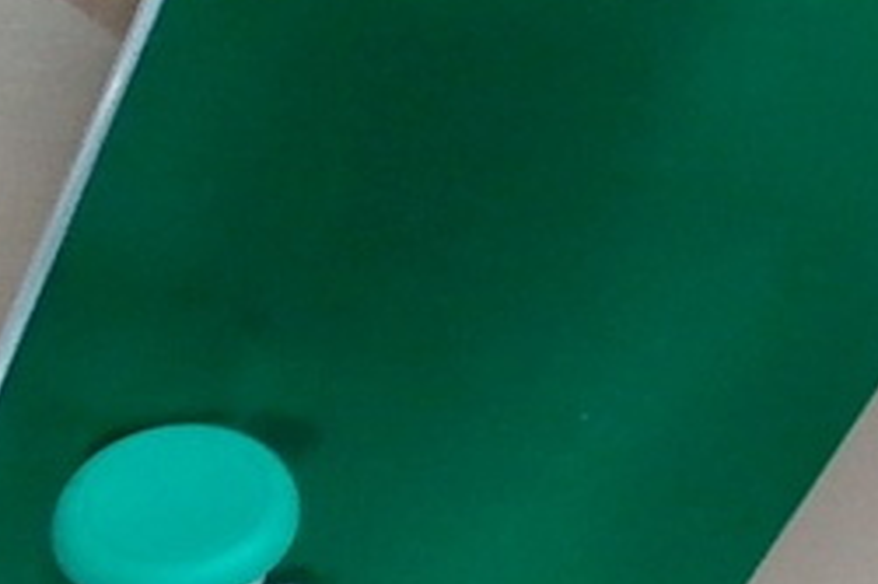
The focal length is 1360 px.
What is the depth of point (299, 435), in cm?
23.5
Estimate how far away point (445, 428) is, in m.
0.240
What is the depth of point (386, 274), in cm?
22.5
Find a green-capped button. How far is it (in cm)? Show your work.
Pixel: (176, 519)
Opposite edges: (54, 517), (299, 517)
Span in pixels = 299 - 54 = 245 px
True span: about 3.8 cm
Depth = focal length * true span / span in pixels = 1360 * 3.8 / 245 = 21.1 cm
